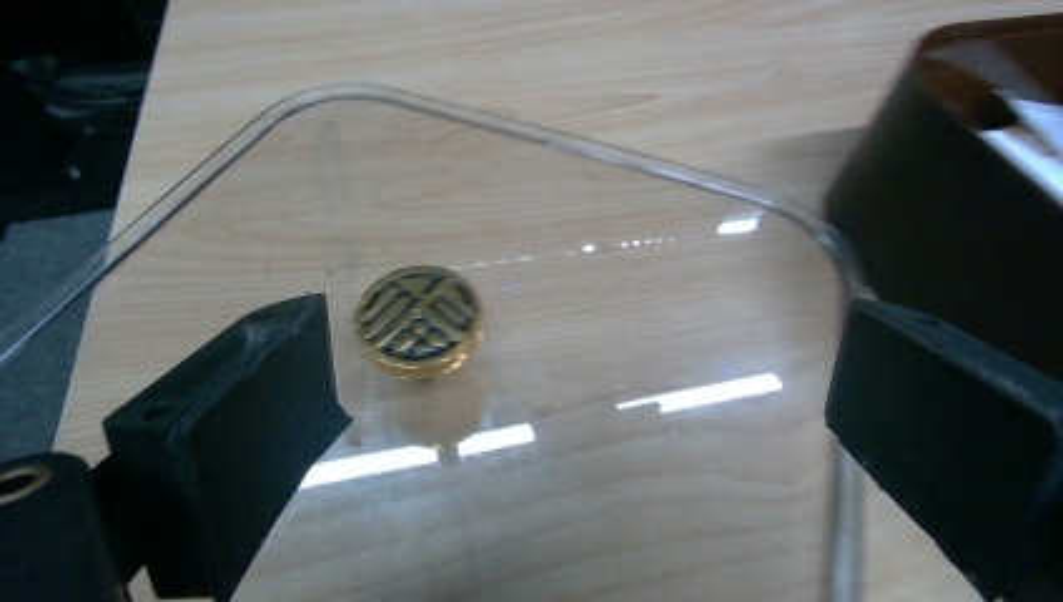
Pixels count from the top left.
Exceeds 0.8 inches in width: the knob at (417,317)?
yes
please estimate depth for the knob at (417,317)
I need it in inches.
Looks like 5.6 inches.
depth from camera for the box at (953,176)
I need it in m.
Approximately 0.159 metres.
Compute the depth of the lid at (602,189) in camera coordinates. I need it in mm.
It's 223 millimetres away.
